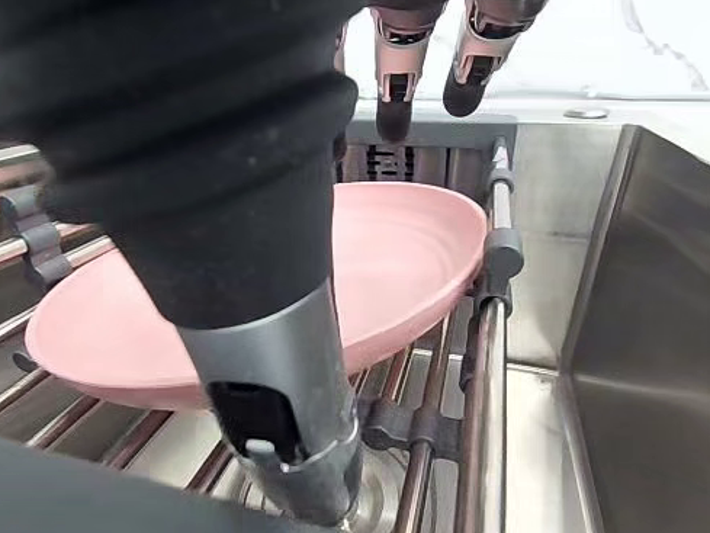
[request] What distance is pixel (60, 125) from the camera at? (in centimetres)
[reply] 4.4 centimetres or so.
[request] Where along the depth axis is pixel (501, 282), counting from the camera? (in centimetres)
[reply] About 15.4 centimetres.
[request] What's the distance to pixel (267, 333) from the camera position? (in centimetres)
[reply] I'd say 6.3 centimetres.
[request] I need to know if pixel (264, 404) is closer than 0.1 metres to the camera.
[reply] yes
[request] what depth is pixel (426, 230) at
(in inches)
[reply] Somewhere near 9.3 inches.
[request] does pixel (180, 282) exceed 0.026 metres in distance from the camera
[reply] yes
